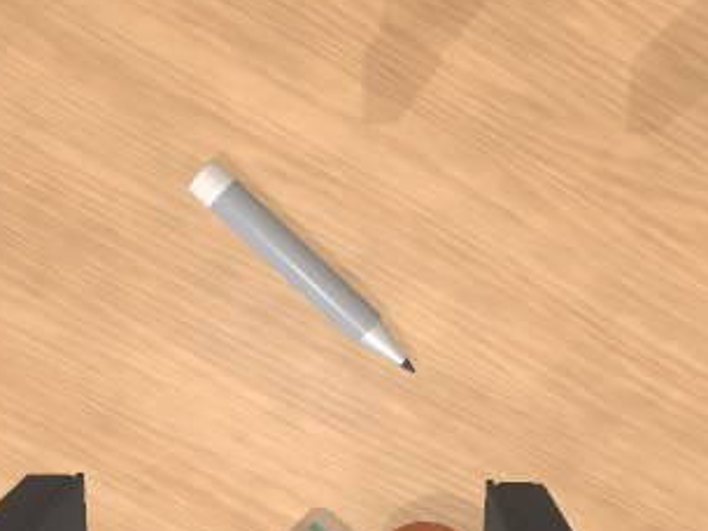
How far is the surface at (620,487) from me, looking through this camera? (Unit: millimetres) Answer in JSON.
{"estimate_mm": 372}
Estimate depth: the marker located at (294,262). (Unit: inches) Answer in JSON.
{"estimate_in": 14}
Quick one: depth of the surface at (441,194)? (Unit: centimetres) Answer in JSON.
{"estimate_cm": 36}
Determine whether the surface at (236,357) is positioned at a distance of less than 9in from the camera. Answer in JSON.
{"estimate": false}
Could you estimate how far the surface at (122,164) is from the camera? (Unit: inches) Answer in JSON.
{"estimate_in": 14}
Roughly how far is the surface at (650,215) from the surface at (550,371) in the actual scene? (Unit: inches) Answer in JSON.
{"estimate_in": 3}
